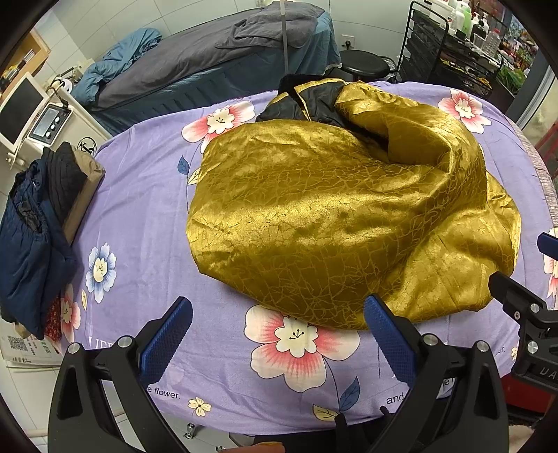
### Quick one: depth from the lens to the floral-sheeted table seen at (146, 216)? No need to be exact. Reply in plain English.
Approximately 386mm.

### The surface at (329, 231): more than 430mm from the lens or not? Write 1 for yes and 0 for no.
0

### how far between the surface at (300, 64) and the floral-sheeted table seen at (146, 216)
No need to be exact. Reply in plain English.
Approximately 854mm.

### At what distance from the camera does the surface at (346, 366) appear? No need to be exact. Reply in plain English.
About 258mm.

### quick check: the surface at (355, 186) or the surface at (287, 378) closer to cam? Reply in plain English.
The surface at (355, 186) is in front.

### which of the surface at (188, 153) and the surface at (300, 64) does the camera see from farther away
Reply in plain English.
The surface at (300, 64) is deeper.

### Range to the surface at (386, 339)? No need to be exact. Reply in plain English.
Close to 86mm.

